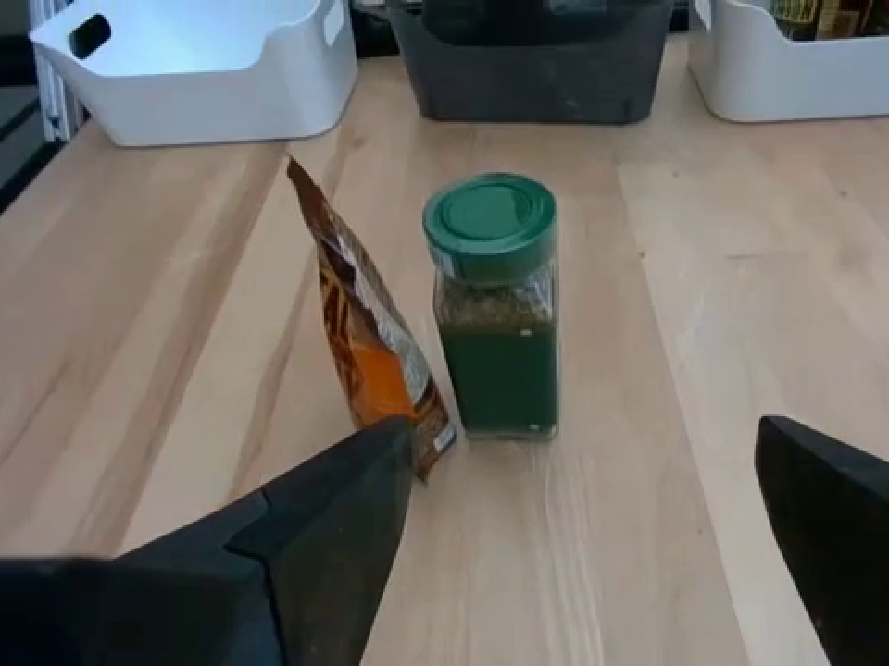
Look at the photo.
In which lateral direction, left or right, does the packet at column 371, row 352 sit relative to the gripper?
left
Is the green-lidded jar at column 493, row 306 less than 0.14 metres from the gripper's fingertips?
yes
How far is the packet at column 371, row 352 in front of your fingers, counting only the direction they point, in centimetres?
Something like 8.3 centimetres.
